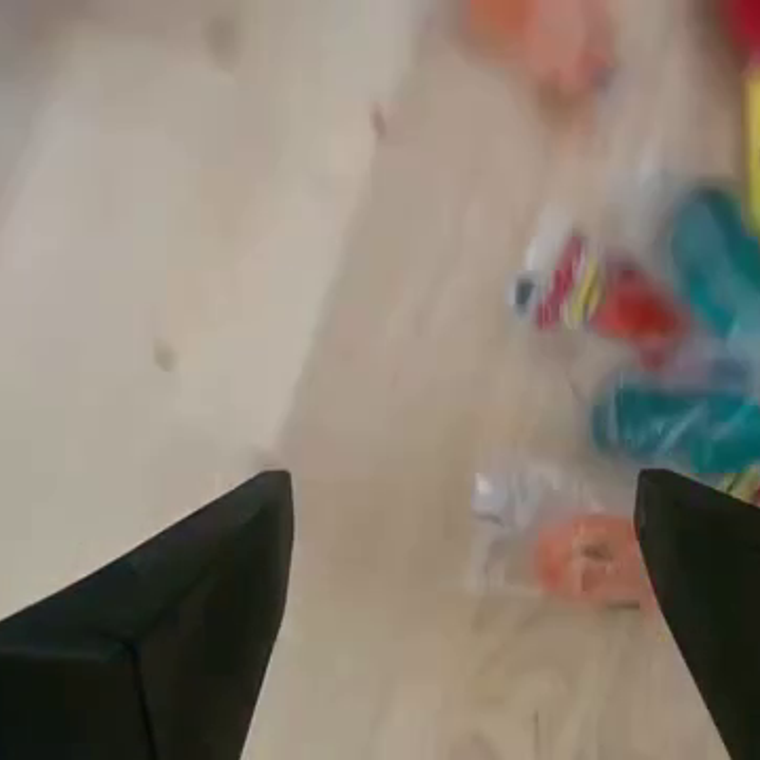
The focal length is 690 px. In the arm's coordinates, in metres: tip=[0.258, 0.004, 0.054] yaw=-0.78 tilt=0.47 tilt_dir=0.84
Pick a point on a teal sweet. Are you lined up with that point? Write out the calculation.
Teal sweet: pixel (706, 431)
Where the gripper would land: (456, 493)
Error right in the picture ≈ 0.059 m
Error up in the picture ≈ 0.015 m
Picture right, in the arm's axes = (cos(yaw), sin(yaw)) = (cos(-0.78), sin(-0.78)) = (0.711, -0.703)
Picture up, in the arm's axes = (-sin(yaw), cos(yaw)) = (0.703, 0.711)
Move = error right · picture right + error up · picture up = 0.059 · (0.711, -0.703) + 0.015 · (0.703, 0.711) = (0.052, -0.031) m
Goal = tip + move = (0.258, 0.004) + (0.052, -0.031) = (0.310, -0.027) m
Distance to move = √(0.052² + (-0.031)²) = 0.061 m
Lined up (within 0.02 m)? 0.061 ≥ 0.02, so no
